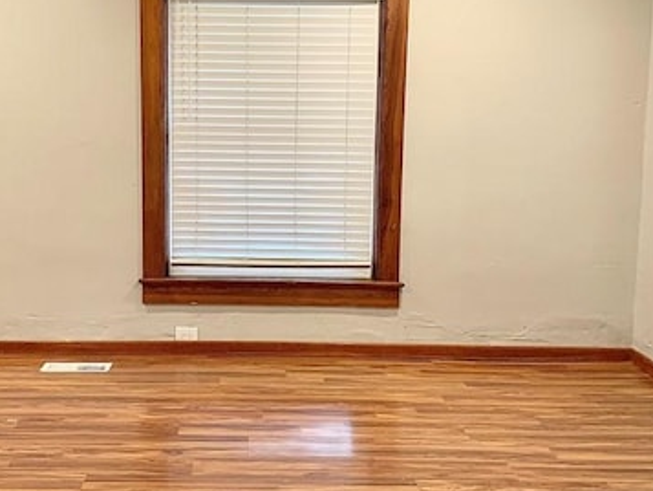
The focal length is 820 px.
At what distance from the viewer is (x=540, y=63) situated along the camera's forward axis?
4.52 m

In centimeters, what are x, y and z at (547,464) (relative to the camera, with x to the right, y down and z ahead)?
(86, 86, 338)

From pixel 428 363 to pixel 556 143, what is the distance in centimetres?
138

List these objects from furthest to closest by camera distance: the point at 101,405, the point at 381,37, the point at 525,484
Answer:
the point at 381,37 > the point at 101,405 > the point at 525,484

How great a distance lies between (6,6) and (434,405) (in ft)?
9.90

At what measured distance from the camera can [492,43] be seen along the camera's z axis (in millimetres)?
4481

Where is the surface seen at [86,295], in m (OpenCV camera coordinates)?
(-1.35, 0.29, 4.51)

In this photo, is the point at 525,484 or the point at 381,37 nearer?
the point at 525,484

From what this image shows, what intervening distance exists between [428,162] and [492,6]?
88 cm

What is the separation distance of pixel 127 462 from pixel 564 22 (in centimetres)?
318

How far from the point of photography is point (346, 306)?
466cm

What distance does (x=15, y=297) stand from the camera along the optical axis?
4.47m

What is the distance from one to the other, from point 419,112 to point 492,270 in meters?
0.97

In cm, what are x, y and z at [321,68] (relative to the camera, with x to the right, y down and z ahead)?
(-3, -96, 443)

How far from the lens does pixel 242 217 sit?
4.56m

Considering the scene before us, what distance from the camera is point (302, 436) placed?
11.5ft

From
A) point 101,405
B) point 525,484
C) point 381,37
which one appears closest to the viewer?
point 525,484

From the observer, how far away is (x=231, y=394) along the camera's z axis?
3.97 metres

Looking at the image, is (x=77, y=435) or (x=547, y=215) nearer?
(x=77, y=435)

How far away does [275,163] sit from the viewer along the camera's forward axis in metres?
4.51

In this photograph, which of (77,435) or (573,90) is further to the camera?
(573,90)

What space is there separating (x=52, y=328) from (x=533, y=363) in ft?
8.87

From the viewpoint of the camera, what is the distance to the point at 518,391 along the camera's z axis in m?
4.26
